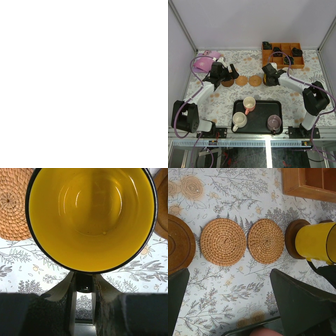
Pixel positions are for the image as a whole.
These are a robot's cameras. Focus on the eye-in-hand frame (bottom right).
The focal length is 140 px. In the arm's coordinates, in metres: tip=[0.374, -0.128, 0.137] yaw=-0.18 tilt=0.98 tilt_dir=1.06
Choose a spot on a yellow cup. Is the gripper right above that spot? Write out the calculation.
Yellow cup: pixel (317, 242)
Spot straight below the gripper: (201, 265)
Offset right in the picture ≈ 0.220 m
Offset up in the picture ≈ 0.046 m
Picture right, in the arm's axes = (cos(yaw), sin(yaw)) = (cos(-0.18), sin(-0.18)) = (0.984, -0.179)
Picture up, in the arm's axes = (-sin(yaw), cos(yaw)) = (0.179, 0.984)
Move = offset right × picture right + offset up × picture up = 0.220 × (0.984, -0.179) + 0.046 × (0.179, 0.984) = (0.225, 0.006) m
Goal = tip + move = (0.374, -0.128) + (0.225, 0.006) = (0.599, -0.122) m
Length of the move = √(0.225² + 0.006²) = 0.225 m
Lined up (within 0.02 m)? 0.225 ≥ 0.02, so no
